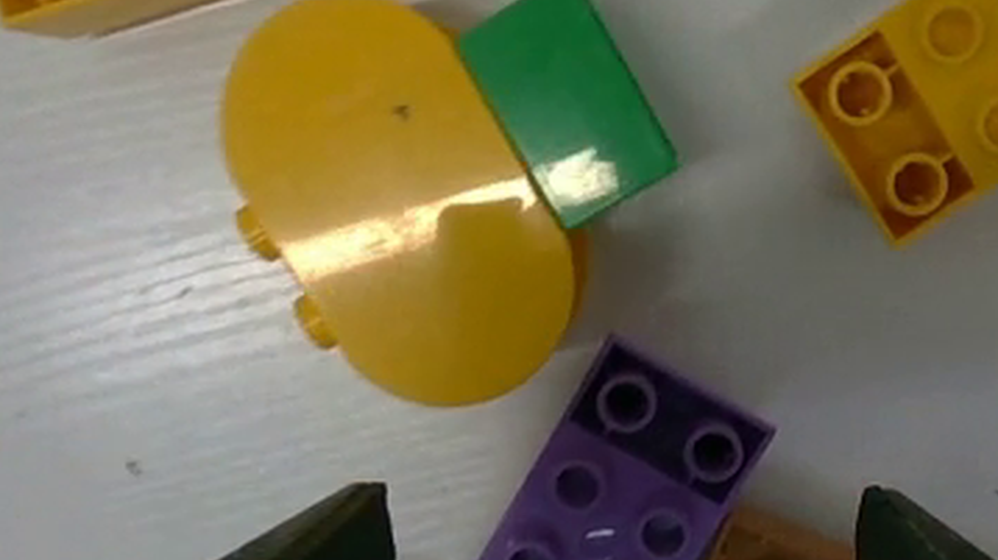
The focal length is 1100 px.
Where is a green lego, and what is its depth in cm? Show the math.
Location: (561, 90)
Edges: (512, 4), (623, 198)
Size in pixels = sqrt((623 - 512)**2 + (198 - 4)**2) = 224 px
Real size ~ 3.1 cm
Depth = focal length * real size / size in pixels = 1100 * 3.1 / 224 = 15.2 cm
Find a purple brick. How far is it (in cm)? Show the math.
Location: (678, 427)
Edges: (647, 462), (691, 385)
Size in pixels = sqrt((691 - 647)**2 + (462 - 385)**2) = 89 px
Real size ~ 1.4 cm
Depth = focal length * real size / size in pixels = 1100 * 1.4 / 89 = 17.3 cm
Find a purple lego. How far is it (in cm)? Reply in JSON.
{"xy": [603, 536], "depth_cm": 17.9}
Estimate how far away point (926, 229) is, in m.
0.17
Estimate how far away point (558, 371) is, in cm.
19.5
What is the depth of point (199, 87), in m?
0.19
